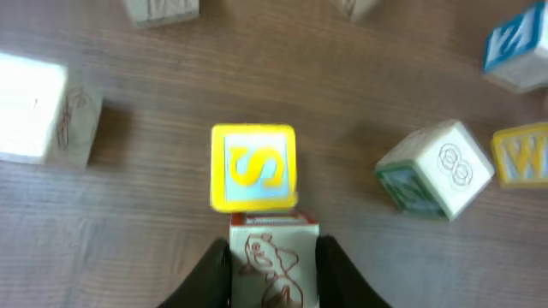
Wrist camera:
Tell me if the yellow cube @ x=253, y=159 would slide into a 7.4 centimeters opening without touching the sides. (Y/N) Y
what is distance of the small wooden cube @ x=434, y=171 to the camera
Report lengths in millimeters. roughly 112 millimeters
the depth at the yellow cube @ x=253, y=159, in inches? roughly 4.0 inches
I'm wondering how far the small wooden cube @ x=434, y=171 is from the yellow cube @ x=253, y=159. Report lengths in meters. roughly 0.073 meters
